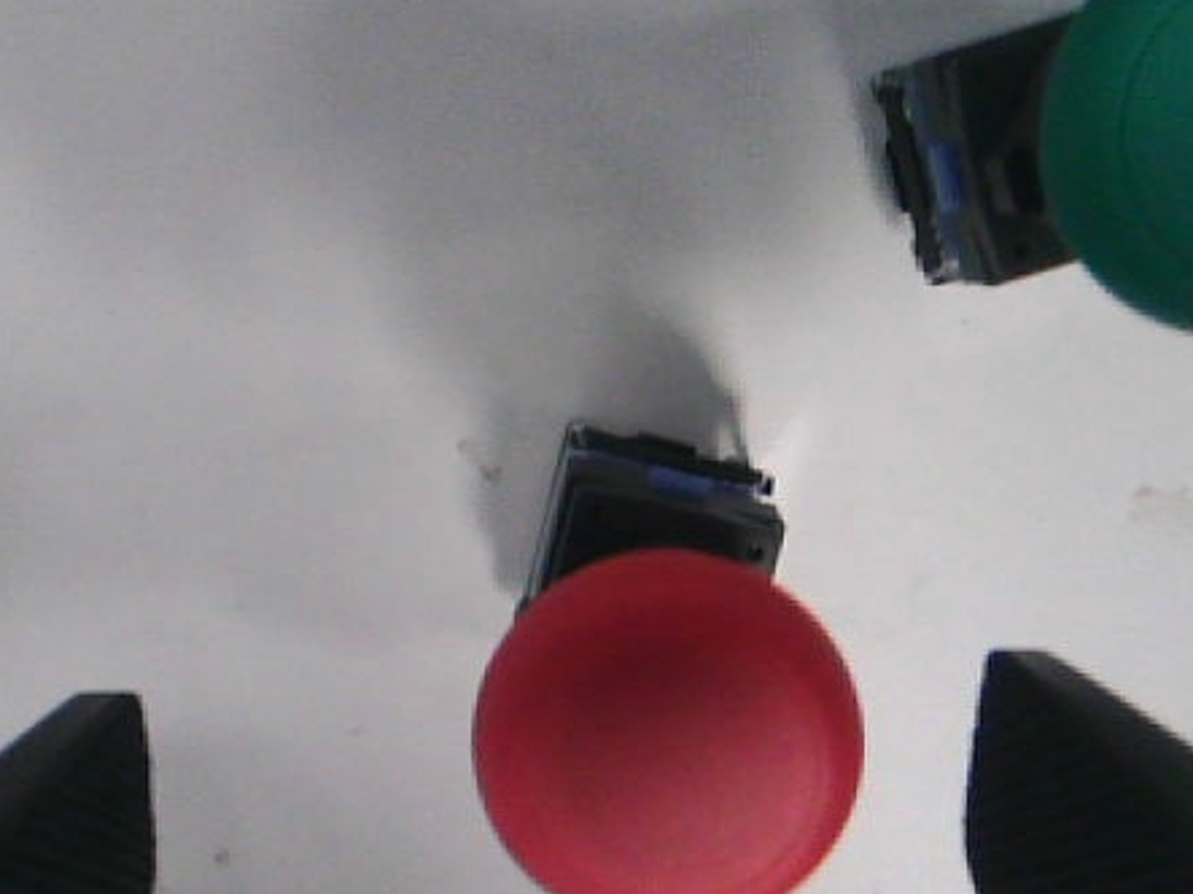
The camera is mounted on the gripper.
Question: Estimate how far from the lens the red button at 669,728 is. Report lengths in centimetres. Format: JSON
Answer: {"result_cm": 13}

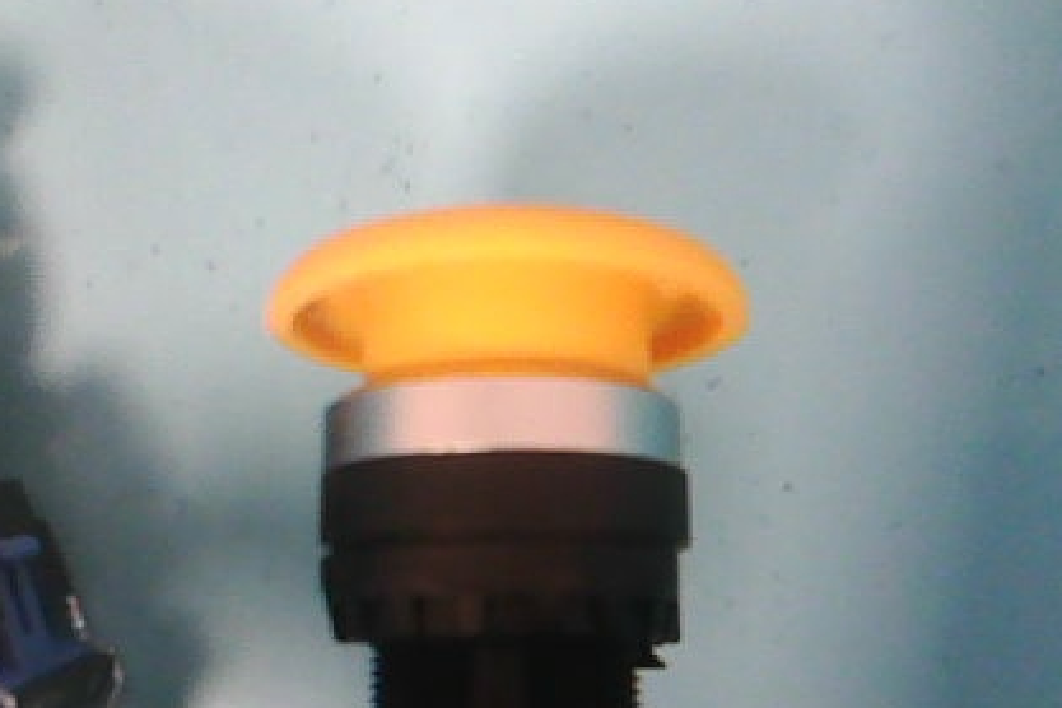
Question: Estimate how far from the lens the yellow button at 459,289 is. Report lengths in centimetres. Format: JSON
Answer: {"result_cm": 10}

